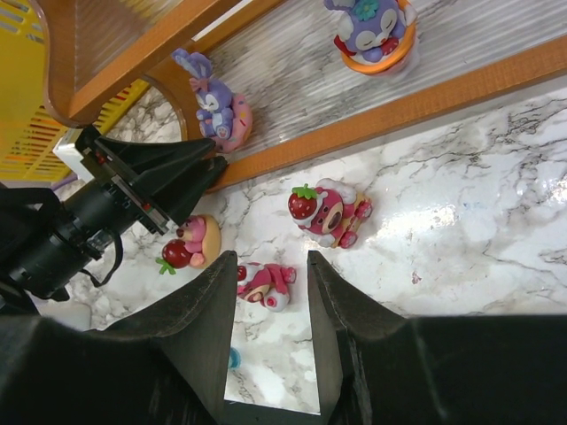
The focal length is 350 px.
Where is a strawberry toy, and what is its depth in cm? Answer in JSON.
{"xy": [175, 257], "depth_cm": 36.1}
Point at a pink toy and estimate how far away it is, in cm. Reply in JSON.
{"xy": [330, 212], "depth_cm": 25.9}
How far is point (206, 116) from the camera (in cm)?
34.2
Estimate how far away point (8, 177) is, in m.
0.584
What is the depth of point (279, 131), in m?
0.353
